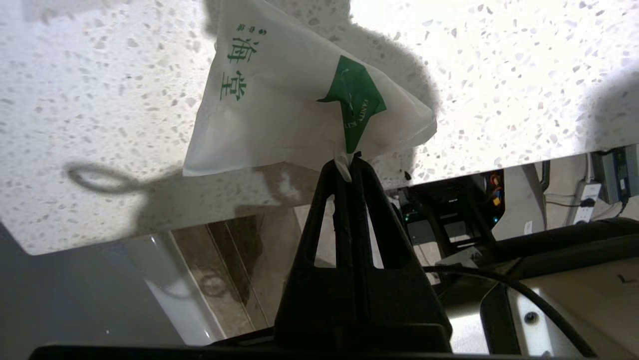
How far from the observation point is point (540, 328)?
257 mm

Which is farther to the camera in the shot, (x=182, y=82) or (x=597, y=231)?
(x=597, y=231)

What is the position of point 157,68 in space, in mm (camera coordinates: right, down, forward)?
(-81, -57, 163)

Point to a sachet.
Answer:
(304,95)

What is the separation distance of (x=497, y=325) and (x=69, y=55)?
342mm

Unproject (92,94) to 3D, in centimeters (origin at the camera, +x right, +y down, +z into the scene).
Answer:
(-11.8, -4.5, 16.9)

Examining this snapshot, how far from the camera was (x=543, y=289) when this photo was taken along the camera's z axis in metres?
0.254

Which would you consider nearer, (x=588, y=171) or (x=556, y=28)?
(x=556, y=28)

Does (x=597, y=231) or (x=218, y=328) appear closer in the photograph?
(x=597, y=231)

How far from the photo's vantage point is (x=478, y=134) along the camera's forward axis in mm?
174

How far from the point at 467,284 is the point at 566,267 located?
3.26 inches

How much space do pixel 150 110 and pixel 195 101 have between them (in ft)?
0.084

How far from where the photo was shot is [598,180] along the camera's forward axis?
3.626ft

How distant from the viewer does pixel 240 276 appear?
2.208 feet

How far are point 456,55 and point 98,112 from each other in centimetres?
18.7

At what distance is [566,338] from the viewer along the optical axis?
0.239m

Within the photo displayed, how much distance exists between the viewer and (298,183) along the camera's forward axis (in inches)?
7.50

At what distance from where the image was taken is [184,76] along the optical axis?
0.164 meters
